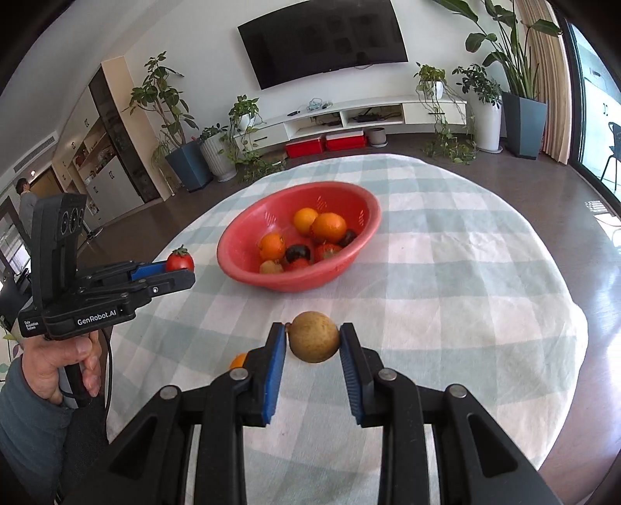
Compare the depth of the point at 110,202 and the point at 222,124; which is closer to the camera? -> The point at 222,124
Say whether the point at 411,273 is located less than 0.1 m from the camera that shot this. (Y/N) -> N
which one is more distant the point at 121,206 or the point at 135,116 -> The point at 121,206
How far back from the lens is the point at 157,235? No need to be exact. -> 1.9 m
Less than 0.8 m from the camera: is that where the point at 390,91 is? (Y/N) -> N
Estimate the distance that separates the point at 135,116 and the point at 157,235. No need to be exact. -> 1.8 m
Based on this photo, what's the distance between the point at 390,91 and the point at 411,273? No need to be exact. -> 2.1 m
